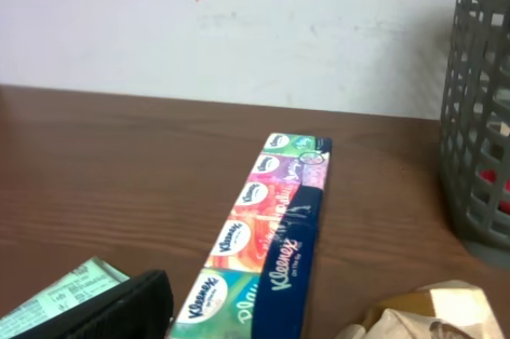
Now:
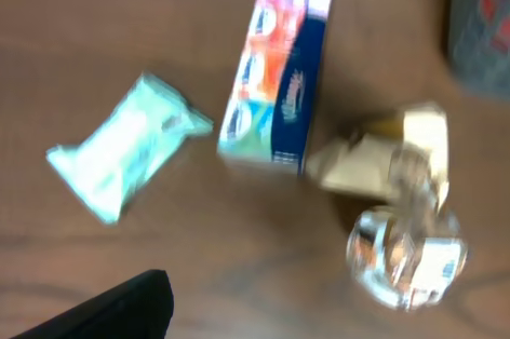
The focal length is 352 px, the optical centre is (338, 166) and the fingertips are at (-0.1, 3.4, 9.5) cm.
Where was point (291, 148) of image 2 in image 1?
[282, 328]
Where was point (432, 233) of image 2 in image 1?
out of view
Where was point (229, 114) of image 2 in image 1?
[197, 288]
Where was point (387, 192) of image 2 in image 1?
out of view
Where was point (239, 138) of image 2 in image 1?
[206, 317]
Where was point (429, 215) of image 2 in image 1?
out of view
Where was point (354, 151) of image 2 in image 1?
[375, 330]
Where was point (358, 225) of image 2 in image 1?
out of view
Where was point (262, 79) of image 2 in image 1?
[246, 245]
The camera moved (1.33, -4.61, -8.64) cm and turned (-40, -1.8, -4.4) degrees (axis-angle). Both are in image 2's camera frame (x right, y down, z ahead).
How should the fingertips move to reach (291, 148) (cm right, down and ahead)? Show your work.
In image 1: (282, 328)
Lens distortion: small
Without the rotation = (282, 328) rotated by (40, 1.8, 4.4) degrees = (294, 66)
Shift in y = 66 - 148 = -82 px
Pixels from centre = 66 - 166 = -100 px
Depth = (focal length · move down - pixels from centre · move ahead) / shift = (352 · (-4.61) - (-100) · (-8.64)) / (-82) = (-1622.72 - 864) / (-82) = -2486.72 / (-82) = 30.3 cm
Right of the camera = (x - centre x) · depth / focal length = (291 - 338) · 30.3 / 352 = -4.0 cm
Down from the camera = (y - centre y) · depth / focal length = (148 - 166) · 30.3 / 352 = -1.5 cm
Offset = (right, down, depth) - fingertips = (-4.0, -1.5, 30.3) - (-0.1, 3.4, 9.5) = (-3.9, -4.9, 20.8) cm
Between the fingers? no
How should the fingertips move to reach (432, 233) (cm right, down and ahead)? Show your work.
In image 1: out of view, so can't triangulate
Depth by eye ≈ 29.1 cm
Right of the camera = (x - centre x) · depth / focal length = (432 - 338) · 29.1 / 352 = 7.8 cm
Down from the camera = (y - centre y) · depth / focal length = (233 - 166) · 29.1 / 352 = 5.5 cm
Offset = (right, down, depth) - fingertips = (7.8, 5.5, 29.1) - (-0.1, 3.4, 9.5) = (7.9, 2.1, 19.6) cm
Between the fingers? no
